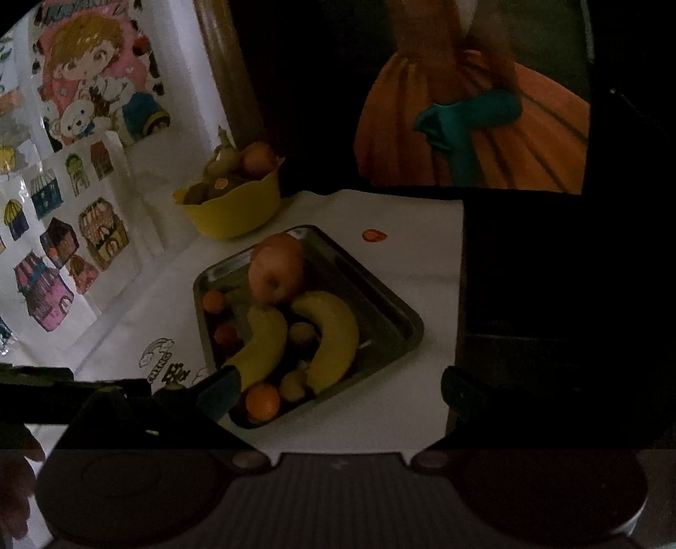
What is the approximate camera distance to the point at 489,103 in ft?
1.772

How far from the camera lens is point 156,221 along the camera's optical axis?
487 millimetres

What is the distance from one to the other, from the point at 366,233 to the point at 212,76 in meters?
0.456

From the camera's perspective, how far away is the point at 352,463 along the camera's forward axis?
0.179ft

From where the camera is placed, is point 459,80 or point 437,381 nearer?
point 437,381

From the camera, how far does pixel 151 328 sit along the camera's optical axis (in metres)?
0.387

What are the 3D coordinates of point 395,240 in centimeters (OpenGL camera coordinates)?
(7.6, 7.4, -42.6)

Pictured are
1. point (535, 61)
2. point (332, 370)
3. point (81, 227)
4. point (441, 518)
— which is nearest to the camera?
point (441, 518)

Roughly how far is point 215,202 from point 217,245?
111 mm

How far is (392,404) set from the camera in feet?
0.790

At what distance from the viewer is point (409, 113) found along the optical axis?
0.625 metres

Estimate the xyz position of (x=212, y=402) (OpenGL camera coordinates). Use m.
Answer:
(-0.044, -0.038, -0.097)

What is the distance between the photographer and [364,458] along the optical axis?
0.056m

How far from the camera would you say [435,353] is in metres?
0.268

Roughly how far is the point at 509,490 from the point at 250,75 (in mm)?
657

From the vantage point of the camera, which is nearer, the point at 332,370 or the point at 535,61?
the point at 332,370

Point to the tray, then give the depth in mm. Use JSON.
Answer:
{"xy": [397, 315], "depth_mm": 299}

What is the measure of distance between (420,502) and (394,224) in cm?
44.2
